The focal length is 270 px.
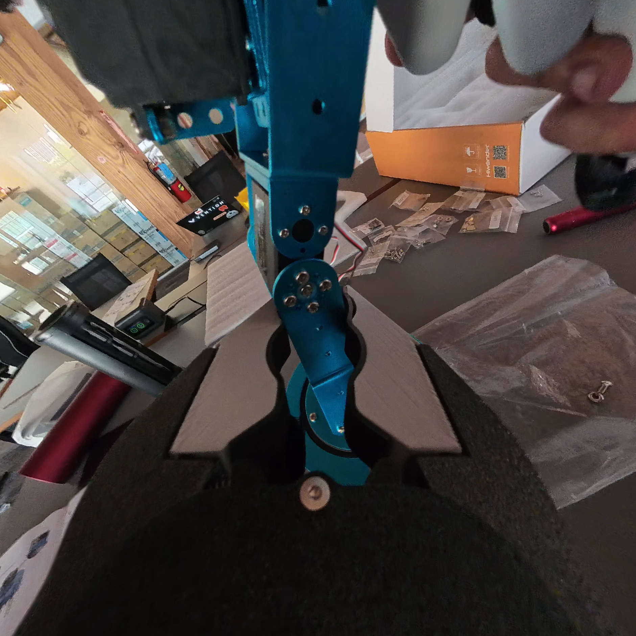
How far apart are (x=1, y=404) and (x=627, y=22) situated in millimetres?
2701

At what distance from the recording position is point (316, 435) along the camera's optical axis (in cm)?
18.4

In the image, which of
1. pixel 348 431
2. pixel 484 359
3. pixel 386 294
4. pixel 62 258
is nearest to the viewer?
pixel 348 431

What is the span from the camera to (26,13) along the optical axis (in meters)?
2.329

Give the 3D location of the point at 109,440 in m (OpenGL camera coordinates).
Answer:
(-0.320, -0.188, -0.422)

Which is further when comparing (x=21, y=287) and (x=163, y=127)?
(x=21, y=287)

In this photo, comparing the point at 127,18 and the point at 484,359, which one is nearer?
the point at 127,18

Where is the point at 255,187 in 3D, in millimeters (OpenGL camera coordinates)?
(-24, 51, -106)

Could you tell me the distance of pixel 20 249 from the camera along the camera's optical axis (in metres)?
3.461

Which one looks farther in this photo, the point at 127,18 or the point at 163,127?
the point at 163,127

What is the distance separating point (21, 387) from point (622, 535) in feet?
8.490

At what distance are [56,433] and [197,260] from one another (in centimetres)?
124.1

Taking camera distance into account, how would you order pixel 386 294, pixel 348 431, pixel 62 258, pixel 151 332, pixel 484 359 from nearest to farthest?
pixel 348 431, pixel 484 359, pixel 386 294, pixel 151 332, pixel 62 258

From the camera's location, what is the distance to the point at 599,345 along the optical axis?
0.208m

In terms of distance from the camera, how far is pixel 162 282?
4116 mm

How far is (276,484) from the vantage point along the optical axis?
219 millimetres

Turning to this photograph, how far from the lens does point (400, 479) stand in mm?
59

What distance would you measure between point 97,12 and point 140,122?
0.024 meters

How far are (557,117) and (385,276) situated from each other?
263 mm

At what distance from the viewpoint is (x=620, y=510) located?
15.7cm

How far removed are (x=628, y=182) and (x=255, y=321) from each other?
0.161m

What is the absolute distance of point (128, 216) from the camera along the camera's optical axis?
360.0 cm

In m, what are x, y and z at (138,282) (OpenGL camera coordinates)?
(-1.292, 0.262, -1.970)
